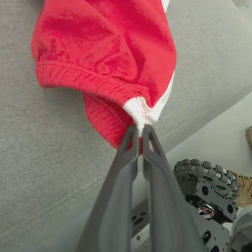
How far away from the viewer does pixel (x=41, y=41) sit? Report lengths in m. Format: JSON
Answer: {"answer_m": 0.115}
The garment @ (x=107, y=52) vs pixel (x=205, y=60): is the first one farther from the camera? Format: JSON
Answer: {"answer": false}
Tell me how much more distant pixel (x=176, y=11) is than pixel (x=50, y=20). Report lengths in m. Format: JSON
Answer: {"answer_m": 0.196}
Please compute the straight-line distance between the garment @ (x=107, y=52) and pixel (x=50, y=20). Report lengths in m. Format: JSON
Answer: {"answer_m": 0.046}
